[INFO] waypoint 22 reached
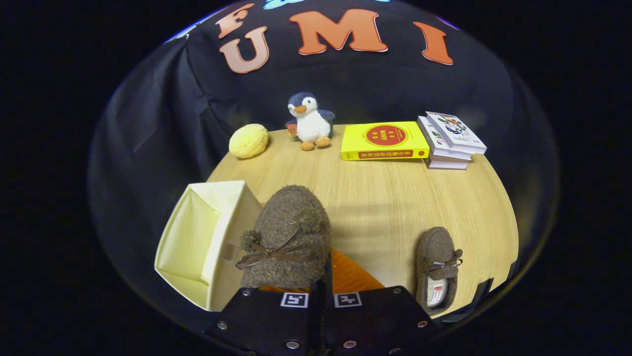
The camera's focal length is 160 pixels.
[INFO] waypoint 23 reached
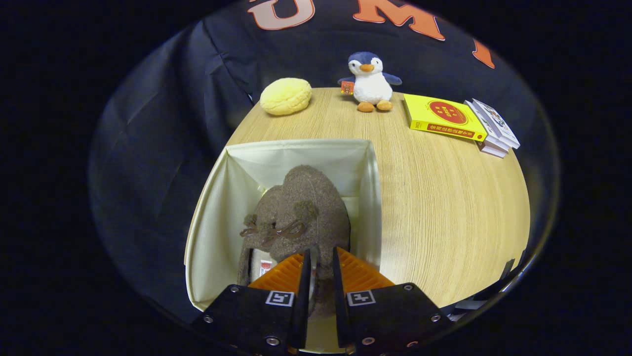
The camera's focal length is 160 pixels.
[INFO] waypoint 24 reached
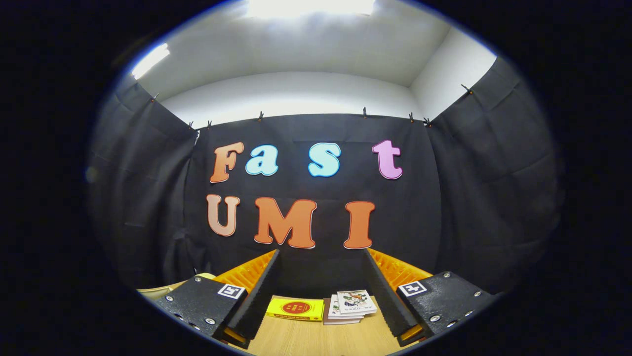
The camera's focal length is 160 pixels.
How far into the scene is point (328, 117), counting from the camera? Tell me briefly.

That's 43.7 inches.

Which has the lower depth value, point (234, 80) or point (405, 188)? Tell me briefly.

The nearer one is point (405, 188).

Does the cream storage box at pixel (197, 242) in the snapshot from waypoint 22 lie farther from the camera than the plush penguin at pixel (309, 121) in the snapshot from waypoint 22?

nope

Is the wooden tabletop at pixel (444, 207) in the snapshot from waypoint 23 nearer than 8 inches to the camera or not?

nope

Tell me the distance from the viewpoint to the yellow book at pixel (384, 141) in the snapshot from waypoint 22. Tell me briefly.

It's 17.2 inches away.

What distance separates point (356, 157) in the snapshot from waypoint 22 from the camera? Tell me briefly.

About 18.1 inches.

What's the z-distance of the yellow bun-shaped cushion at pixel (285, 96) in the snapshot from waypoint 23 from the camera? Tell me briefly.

15.6 inches or so.

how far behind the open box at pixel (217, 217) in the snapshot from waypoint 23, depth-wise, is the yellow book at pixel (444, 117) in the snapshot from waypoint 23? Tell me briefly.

Depth difference is 5.7 inches.

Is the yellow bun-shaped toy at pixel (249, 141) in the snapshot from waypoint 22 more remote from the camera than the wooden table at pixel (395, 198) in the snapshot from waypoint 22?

yep

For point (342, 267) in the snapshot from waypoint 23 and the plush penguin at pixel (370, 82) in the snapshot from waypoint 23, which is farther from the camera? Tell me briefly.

That's the plush penguin at pixel (370, 82) in the snapshot from waypoint 23.

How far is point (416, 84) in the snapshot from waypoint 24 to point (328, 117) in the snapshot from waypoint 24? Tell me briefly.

roughly 91.0 inches

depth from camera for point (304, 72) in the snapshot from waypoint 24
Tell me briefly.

The depth is 84.1 inches.

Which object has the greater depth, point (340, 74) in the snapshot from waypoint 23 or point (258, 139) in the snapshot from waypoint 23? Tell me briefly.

Point (340, 74) in the snapshot from waypoint 23 is further away.

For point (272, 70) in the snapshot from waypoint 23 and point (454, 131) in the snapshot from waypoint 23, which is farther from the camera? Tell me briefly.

It would be point (272, 70) in the snapshot from waypoint 23.

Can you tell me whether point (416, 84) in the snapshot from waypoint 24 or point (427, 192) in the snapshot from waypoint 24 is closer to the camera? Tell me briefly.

The closer one is point (427, 192) in the snapshot from waypoint 24.

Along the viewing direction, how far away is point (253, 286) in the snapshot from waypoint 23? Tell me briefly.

It's 2.9 inches away.

